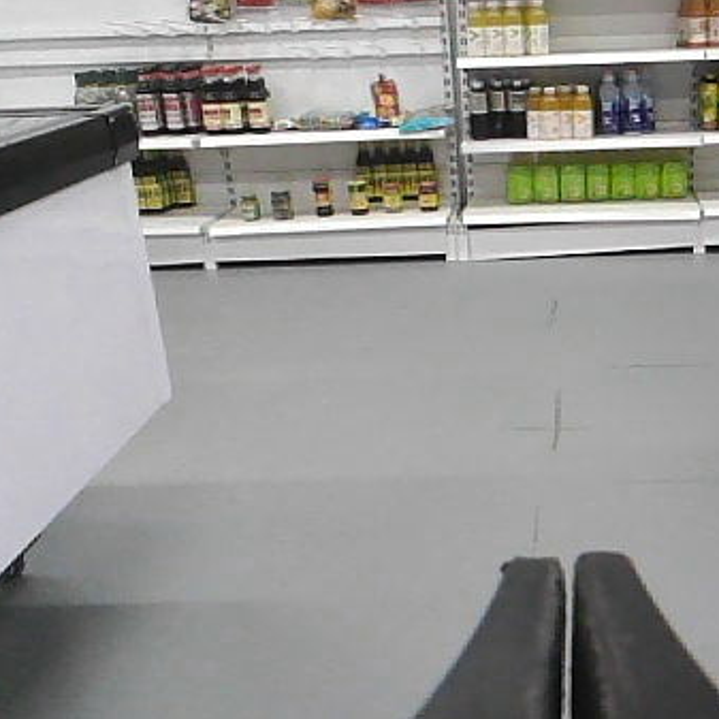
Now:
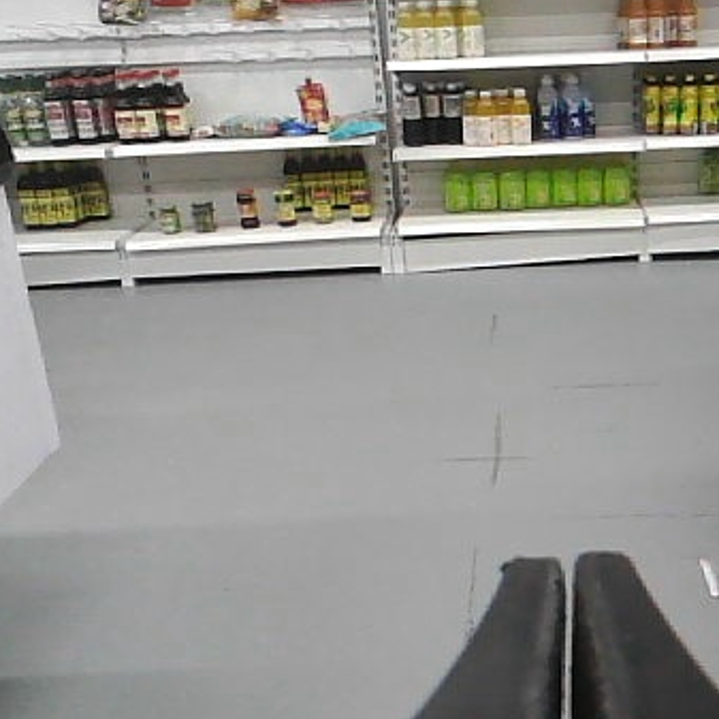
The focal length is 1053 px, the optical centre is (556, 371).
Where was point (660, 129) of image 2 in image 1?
[717, 125]
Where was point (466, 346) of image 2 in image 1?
[527, 328]
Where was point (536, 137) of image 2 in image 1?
[597, 132]
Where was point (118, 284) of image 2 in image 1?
[201, 267]
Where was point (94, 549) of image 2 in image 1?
[191, 498]
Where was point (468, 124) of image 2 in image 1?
[532, 119]
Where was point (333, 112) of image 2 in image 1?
[404, 106]
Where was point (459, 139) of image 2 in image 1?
[523, 133]
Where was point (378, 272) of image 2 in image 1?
[444, 259]
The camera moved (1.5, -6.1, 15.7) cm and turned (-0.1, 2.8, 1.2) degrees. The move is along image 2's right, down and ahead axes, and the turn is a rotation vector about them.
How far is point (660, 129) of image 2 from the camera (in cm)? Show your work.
In image 1: (717, 125)
Lens distortion: small
Corrected for the turn = (717, 125) rotated by (0.1, -2.8, -1.2) degrees = (660, 122)
Disparity in y = 122 - 129 = -7 px, too small to triangulate
Estimated depth ~ 384.7 cm
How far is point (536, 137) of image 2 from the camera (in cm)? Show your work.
In image 1: (597, 132)
Lens distortion: small
Corrected for the turn = (597, 132) rotated by (0.1, -2.8, -1.2) degrees = (540, 130)
Disparity in y = 130 - 137 = -7 px, too small to triangulate
Estimated depth ~ 384.3 cm
